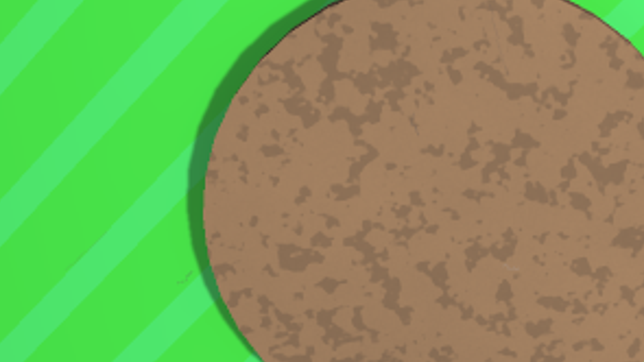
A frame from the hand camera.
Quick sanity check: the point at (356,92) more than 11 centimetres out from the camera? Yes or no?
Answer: yes
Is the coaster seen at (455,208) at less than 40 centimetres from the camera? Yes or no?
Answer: yes
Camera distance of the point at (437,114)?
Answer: approx. 25 centimetres
